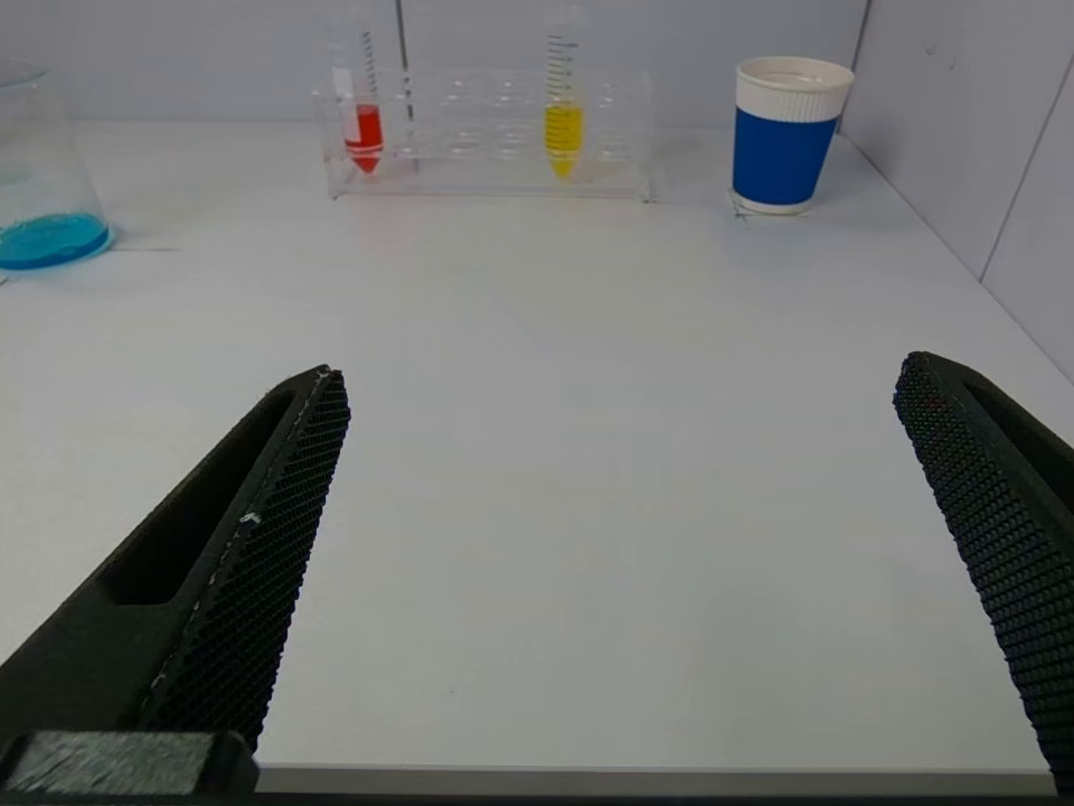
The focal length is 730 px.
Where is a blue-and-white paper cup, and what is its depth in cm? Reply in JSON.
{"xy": [791, 91], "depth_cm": 46.1}
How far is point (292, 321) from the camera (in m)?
0.405
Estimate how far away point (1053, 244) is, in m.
0.387
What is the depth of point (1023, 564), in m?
0.089
